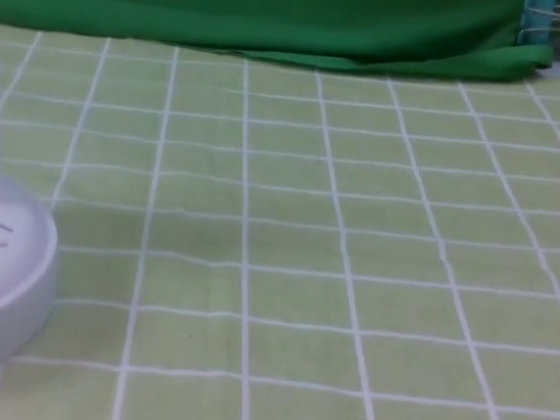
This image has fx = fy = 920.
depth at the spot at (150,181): 482 millimeters.
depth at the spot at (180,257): 426 millimeters.
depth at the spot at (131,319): 382 millimeters.
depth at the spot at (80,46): 620 millimeters.
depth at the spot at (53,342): 362 millimeters.
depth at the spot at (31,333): 360 millimeters.
